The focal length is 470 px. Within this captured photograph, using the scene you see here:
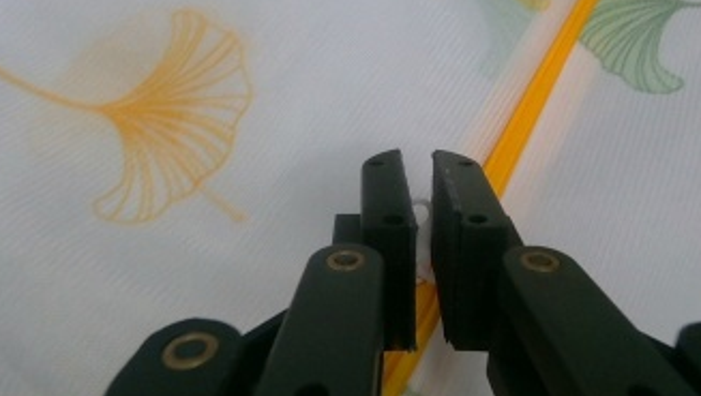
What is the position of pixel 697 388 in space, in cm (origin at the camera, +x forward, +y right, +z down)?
(5.4, 4.3, 2.4)

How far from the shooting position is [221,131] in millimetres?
120

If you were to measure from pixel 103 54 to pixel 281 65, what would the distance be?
0.045m

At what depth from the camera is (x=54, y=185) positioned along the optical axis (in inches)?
4.51

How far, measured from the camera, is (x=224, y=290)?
0.369ft

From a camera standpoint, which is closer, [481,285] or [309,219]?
[481,285]

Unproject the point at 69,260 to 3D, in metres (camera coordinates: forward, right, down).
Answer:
(0.110, -0.064, 0.014)

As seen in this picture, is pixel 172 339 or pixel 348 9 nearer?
pixel 172 339

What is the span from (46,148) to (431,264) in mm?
96

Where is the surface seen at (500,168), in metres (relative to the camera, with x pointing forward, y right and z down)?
(0.120, 0.039, -0.008)

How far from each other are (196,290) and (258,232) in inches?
0.77

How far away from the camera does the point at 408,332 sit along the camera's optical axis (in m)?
0.083

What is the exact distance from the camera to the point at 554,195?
0.118 m

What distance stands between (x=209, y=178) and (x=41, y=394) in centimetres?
5.8

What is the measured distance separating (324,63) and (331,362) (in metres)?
0.088

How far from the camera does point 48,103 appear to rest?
11.9 centimetres

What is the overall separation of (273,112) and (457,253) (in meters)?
0.066

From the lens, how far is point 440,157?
94 mm

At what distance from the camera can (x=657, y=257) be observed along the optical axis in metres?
0.116

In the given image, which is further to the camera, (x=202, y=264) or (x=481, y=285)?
(x=202, y=264)

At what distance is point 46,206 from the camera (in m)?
0.113
